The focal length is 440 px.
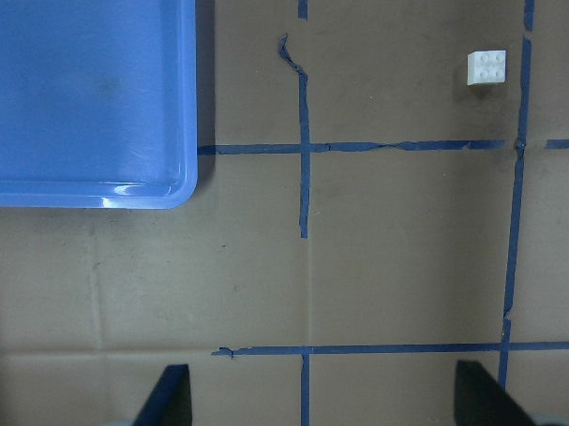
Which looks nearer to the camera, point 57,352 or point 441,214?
point 441,214

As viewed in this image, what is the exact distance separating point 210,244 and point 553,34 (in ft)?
1.43

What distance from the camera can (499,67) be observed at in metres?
0.44

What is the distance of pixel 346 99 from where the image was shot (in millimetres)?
471

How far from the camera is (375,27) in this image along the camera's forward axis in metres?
0.46

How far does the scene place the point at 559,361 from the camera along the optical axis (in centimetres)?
52.1

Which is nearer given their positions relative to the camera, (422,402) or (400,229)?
(400,229)

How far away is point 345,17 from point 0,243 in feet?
1.52

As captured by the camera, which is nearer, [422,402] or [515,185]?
[515,185]

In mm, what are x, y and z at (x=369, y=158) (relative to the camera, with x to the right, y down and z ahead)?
(94, -60, 481)

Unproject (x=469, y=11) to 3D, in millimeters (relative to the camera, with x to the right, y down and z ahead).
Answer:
(193, -211, 453)

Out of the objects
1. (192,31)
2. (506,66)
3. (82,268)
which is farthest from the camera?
(82,268)

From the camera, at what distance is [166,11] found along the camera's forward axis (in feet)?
1.50

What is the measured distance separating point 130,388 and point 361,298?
30.2 centimetres

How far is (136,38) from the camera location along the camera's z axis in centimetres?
46.4

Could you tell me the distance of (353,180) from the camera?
0.49 m

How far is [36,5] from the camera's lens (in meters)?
0.46

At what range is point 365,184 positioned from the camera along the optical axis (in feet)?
1.59

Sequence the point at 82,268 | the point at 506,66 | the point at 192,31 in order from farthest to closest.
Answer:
1. the point at 82,268
2. the point at 506,66
3. the point at 192,31

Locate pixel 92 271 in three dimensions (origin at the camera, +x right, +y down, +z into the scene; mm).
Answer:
(-224, 69, 509)

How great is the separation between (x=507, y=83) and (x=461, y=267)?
0.682 ft

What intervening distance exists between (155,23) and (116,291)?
303 mm

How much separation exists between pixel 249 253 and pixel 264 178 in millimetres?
88
